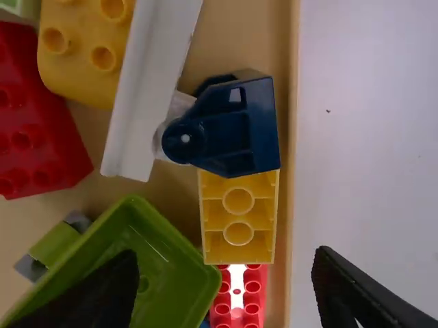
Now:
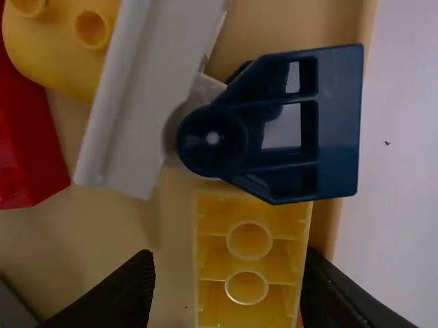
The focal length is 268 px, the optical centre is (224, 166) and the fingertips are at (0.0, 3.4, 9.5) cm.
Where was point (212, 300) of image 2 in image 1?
[215, 244]
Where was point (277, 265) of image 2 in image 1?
[258, 216]
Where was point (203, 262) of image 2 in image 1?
[207, 218]
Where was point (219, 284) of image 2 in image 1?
[219, 233]
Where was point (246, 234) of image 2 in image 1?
[236, 197]
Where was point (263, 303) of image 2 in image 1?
[251, 243]
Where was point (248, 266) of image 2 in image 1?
[238, 219]
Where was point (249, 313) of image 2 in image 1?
[241, 251]
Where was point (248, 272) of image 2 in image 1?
[238, 223]
